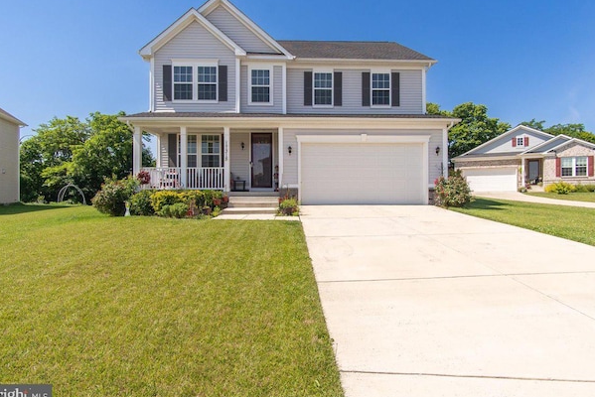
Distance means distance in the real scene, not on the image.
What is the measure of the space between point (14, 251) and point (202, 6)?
11736mm

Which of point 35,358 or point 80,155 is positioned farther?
point 80,155

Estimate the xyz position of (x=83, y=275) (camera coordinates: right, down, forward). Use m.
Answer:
(-2.91, 1.05, 4.02)

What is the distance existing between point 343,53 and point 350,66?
104 cm

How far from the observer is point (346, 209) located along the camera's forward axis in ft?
33.9

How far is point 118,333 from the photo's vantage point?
2.59 m

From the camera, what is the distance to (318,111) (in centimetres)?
1317

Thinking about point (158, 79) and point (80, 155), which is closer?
point (158, 79)

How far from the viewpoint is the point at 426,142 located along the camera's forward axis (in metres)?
11.6

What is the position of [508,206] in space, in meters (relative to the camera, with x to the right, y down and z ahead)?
(8.91, 0.35, 12.20)

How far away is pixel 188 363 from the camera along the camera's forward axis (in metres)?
2.18

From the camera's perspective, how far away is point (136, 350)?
235cm

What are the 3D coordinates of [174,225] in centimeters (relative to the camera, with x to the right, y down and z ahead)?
(-318, 70, 759)

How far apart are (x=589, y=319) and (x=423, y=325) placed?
1.65m

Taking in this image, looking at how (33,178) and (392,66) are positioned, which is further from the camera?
(33,178)

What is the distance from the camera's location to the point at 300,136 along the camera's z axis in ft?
37.5

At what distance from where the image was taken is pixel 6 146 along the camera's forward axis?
56.7ft

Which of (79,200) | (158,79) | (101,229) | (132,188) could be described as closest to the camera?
(101,229)

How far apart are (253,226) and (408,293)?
465 centimetres

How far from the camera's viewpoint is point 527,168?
26.0 m

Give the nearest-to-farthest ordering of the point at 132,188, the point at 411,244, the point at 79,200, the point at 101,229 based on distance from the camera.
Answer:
the point at 411,244
the point at 101,229
the point at 132,188
the point at 79,200

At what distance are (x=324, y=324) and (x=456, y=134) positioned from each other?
38980mm

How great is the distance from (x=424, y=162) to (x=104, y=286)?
11.3m
